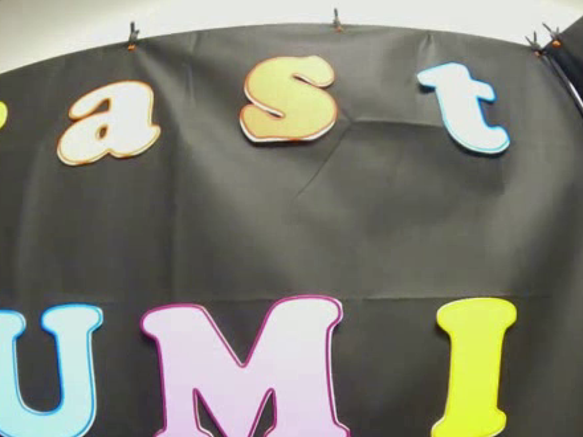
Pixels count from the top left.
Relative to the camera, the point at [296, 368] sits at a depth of 0.69 m.
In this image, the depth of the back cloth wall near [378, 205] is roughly 0.79 m.
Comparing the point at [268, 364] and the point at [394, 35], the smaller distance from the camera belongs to the point at [268, 364].
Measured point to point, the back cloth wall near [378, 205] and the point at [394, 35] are 0.53 m apart.
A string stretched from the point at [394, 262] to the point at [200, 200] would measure 0.37 m.
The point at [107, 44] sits 0.96 m from the camera.
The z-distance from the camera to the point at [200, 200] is 0.79 m.
